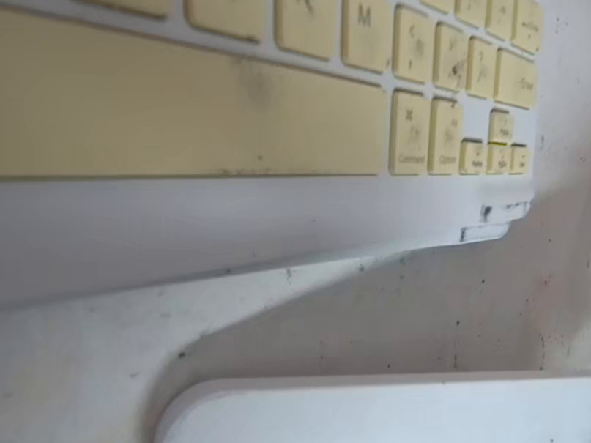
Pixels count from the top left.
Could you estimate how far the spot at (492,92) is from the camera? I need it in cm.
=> 13.2
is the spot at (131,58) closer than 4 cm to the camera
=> Nope
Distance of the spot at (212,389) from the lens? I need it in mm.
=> 101
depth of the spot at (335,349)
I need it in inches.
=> 5.3
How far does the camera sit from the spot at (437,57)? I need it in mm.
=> 114
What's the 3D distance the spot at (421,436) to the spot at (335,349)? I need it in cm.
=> 3.2
